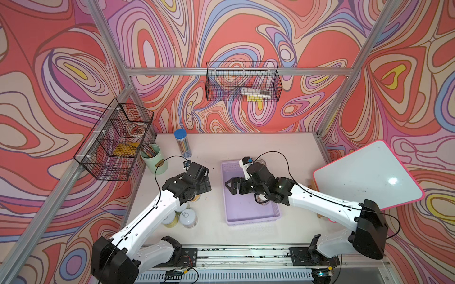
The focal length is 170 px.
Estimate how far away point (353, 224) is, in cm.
43.0
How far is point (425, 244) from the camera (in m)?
0.598
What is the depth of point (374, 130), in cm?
80.0
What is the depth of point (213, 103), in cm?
108.9
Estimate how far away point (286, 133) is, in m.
1.260
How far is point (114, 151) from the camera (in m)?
0.744
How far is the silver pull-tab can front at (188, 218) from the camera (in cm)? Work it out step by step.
Opposite edges: (180, 222), (196, 214)
Physical size ~ 8.2 cm
Apparent size = sqrt((196 - 180)**2 + (222 - 214)**2) = 18 px
Distance = focal length * physical size / apparent size = 170 * 8.2 / 18 = 77.4 cm
